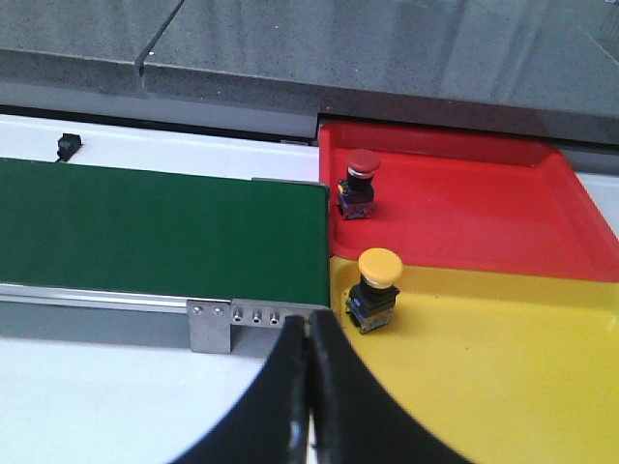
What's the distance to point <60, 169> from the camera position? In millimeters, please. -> about 454 millimeters
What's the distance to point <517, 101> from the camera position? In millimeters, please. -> about 594 millimeters
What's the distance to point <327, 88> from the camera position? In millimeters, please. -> about 580 millimeters
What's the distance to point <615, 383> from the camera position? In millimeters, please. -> about 419 millimeters
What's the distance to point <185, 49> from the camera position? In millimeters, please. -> about 606 millimeters
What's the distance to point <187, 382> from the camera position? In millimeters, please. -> about 386 millimeters
